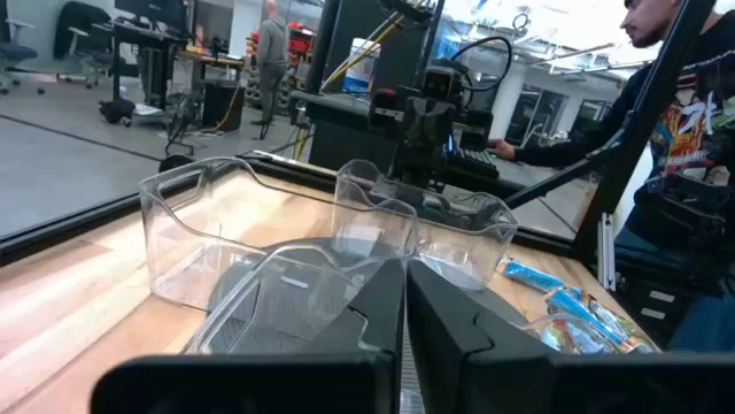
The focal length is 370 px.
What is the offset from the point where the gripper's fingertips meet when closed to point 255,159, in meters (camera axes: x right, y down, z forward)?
(-0.278, -0.139, 0.755)

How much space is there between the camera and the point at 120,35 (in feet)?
12.078

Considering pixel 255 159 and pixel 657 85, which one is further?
pixel 255 159

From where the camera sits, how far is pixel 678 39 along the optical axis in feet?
1.910

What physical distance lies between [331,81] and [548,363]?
1.566m

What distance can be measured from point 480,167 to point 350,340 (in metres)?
0.740

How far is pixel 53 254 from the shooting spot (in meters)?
0.402

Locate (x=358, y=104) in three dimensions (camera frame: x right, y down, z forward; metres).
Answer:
(-0.042, -0.371, 1.296)

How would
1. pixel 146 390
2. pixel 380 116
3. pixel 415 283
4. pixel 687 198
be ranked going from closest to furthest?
pixel 146 390 → pixel 415 283 → pixel 380 116 → pixel 687 198

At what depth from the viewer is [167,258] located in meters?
0.370

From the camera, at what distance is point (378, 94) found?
1.915 feet

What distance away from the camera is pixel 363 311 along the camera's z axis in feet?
0.241

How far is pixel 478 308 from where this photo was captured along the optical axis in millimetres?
74

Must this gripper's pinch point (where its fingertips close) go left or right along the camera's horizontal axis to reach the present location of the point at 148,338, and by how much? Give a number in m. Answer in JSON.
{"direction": "left", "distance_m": 0.212}

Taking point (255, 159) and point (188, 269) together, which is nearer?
point (188, 269)

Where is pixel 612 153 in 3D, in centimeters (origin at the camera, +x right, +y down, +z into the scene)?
(45.9, -10.9, 69.9)

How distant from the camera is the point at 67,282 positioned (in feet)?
1.214

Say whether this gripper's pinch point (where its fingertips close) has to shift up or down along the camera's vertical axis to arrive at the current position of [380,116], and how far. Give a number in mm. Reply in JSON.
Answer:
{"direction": "up", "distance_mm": 169}

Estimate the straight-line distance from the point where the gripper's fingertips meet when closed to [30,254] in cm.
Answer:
46.7

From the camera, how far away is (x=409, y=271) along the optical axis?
3.91 inches

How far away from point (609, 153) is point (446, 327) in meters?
0.791

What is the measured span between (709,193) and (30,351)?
1.007 m

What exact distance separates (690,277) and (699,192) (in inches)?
6.66

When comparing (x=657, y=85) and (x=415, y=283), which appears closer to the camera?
(x=415, y=283)

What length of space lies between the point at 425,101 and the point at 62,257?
493 mm

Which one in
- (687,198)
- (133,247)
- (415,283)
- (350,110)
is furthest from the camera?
(350,110)

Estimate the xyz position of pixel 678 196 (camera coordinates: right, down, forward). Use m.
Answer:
(0.610, -0.029, 0.730)
